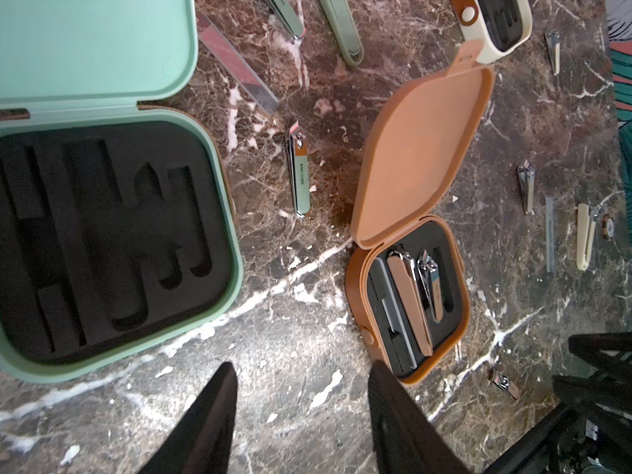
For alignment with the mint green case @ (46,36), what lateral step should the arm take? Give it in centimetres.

Roughly 10.3 cm left.

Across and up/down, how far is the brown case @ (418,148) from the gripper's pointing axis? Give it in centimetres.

You'd move 7.5 cm right and 4.5 cm up.

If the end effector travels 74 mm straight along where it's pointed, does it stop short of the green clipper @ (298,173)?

yes

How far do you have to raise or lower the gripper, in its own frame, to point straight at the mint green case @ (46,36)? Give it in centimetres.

Shift 9.8 cm up.

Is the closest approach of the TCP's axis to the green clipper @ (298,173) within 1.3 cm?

no

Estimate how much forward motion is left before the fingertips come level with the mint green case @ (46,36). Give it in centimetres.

That'd be 7.0 cm.

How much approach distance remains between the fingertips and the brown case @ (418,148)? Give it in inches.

Close to 4.5 in.

